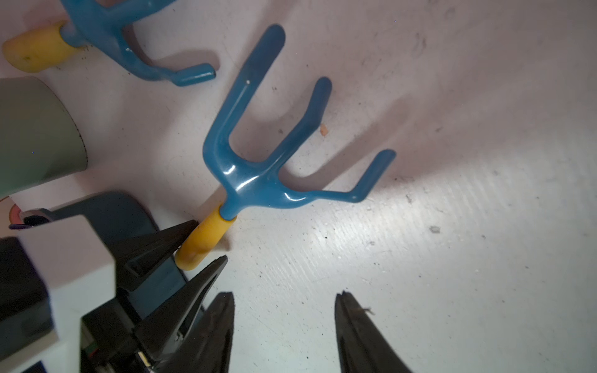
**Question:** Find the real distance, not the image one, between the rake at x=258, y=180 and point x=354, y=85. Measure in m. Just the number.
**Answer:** 0.072

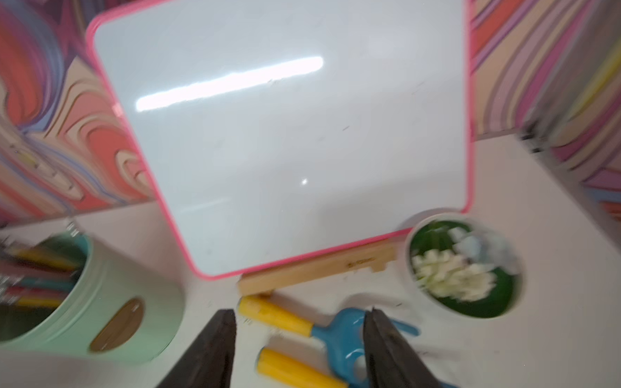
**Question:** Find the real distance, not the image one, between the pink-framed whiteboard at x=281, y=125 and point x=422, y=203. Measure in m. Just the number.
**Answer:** 0.182

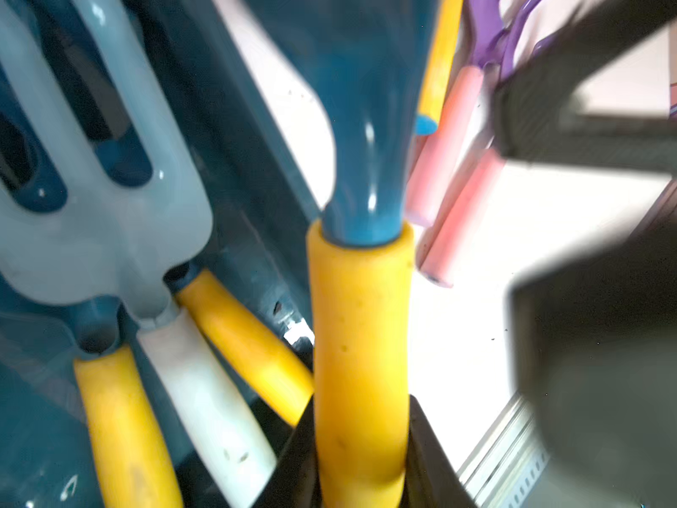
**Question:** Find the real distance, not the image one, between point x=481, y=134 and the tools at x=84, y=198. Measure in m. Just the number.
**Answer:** 0.228

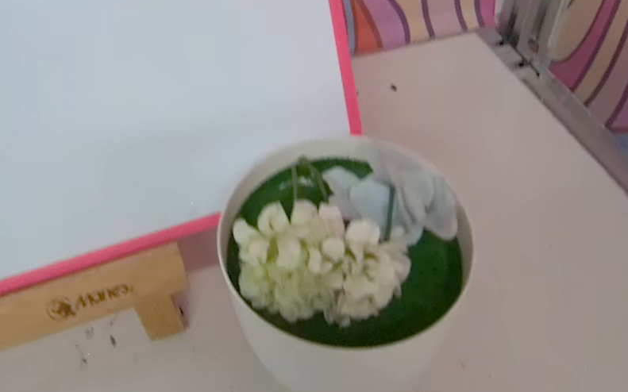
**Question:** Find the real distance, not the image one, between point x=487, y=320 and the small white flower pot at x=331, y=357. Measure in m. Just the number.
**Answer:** 0.127

